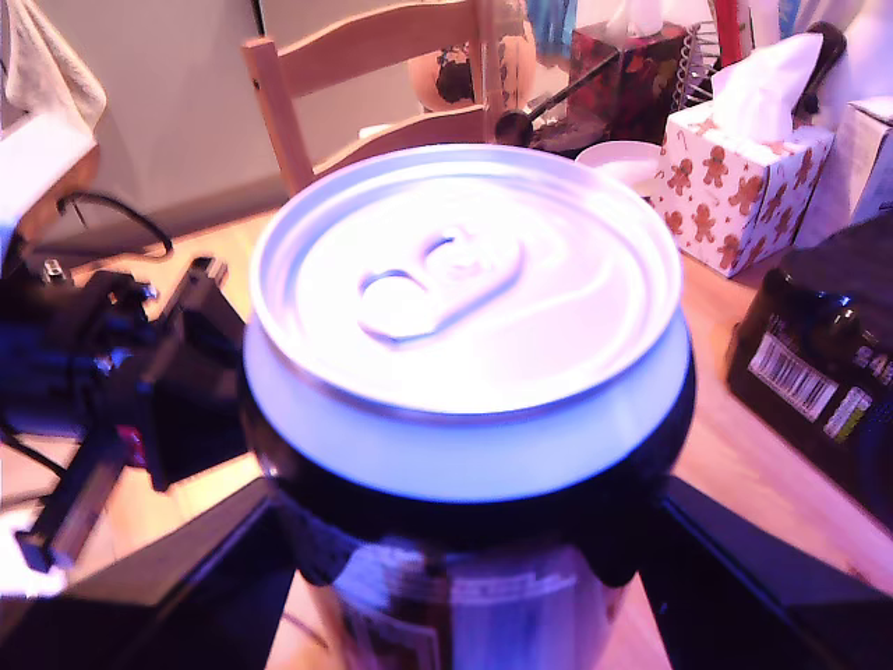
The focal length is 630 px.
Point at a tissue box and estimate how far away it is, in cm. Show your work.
Location: (733, 194)
Opposite edges: (656, 174), (804, 209)
Apparent size = √((804 − 656)² + (209 − 174)²) = 152 px
Real size ≈ 13.9 cm
Distance from the camera = focal length × real size / apparent size = 630 × 13.9 / 152 = 57.6 cm
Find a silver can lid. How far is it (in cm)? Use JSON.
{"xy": [451, 278], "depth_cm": 8.9}
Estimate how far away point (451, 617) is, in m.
0.08
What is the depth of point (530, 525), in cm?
7.5
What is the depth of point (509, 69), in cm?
99.0
